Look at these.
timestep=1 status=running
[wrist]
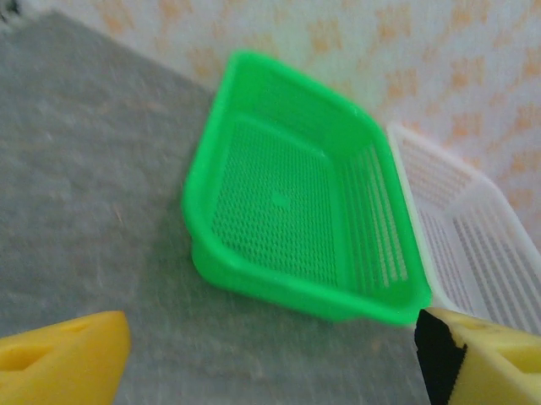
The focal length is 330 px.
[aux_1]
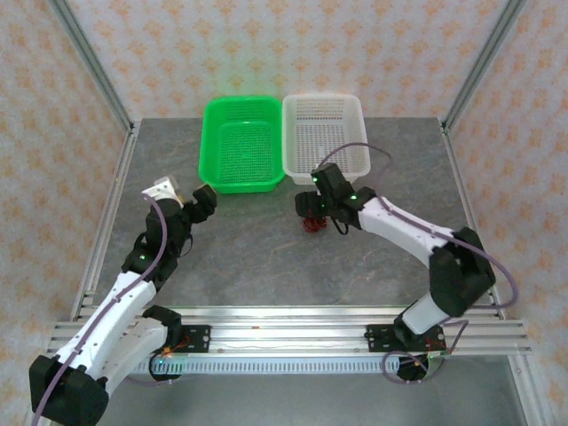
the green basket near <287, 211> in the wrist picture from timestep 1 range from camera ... 0.444 m
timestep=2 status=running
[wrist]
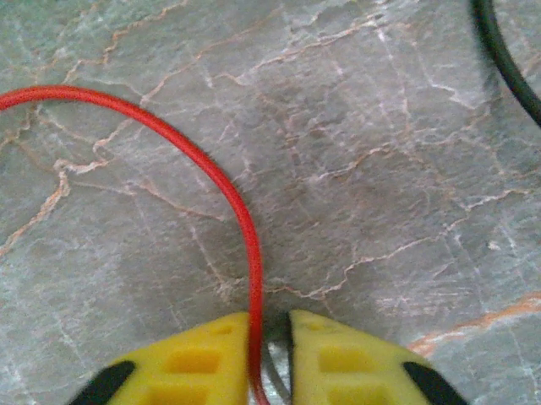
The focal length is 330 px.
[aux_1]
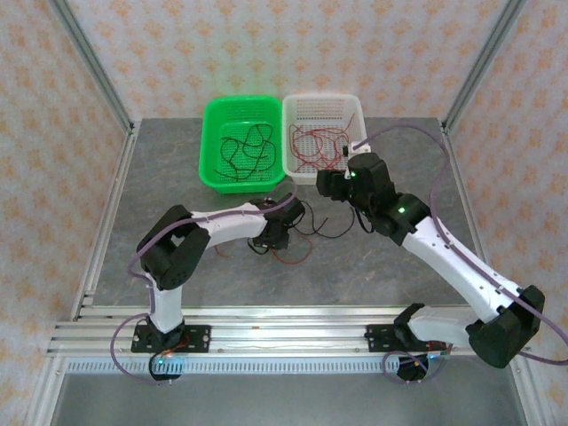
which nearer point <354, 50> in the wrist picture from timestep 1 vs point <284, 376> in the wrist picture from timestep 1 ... Point <284, 376> in the wrist picture from timestep 1
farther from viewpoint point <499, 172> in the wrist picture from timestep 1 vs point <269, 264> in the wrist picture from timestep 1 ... Point <499, 172> in the wrist picture from timestep 1
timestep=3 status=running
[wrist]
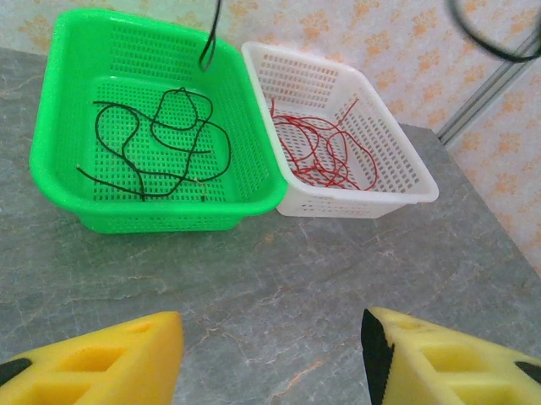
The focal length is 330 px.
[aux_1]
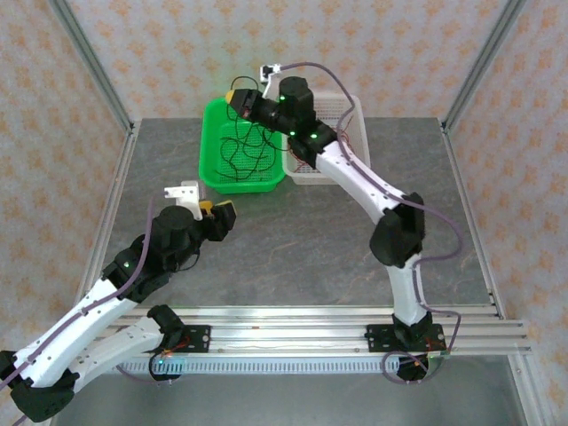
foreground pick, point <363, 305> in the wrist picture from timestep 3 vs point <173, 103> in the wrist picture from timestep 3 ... Point <363, 305> in the wrist picture from timestep 3
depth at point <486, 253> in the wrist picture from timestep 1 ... 0.550 m
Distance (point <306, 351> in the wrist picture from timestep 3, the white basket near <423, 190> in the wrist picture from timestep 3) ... 0.300 m
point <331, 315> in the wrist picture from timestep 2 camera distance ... 0.092 m
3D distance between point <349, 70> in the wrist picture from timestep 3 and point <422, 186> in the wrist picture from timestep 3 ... 0.293 m
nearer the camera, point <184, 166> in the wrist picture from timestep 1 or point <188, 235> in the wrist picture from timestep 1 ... Point <188, 235> in the wrist picture from timestep 1
